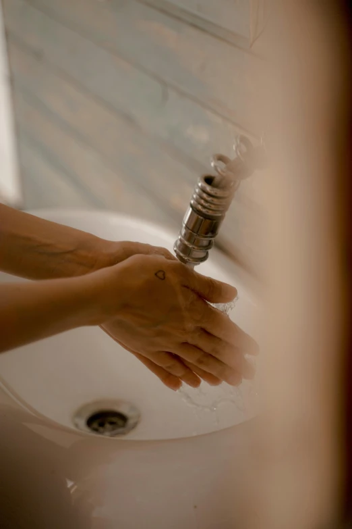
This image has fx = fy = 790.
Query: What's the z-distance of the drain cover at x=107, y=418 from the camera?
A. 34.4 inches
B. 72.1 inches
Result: A
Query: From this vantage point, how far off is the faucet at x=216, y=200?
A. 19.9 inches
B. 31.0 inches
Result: B
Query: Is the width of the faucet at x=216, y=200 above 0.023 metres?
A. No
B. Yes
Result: B
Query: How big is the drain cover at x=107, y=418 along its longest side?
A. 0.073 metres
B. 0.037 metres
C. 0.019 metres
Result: A
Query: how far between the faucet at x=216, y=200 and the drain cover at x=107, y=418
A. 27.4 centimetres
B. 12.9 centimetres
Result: A
